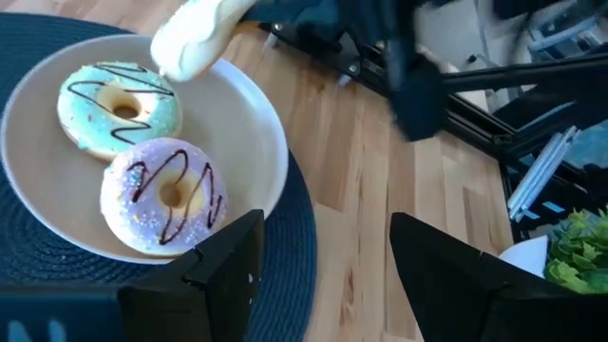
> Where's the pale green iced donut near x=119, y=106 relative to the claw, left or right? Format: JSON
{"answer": "left"}
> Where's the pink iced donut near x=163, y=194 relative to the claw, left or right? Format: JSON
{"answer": "left"}
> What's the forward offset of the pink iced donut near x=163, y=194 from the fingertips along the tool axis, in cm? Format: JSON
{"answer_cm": 9.6}
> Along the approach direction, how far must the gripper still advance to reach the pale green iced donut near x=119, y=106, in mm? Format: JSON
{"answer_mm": 140}
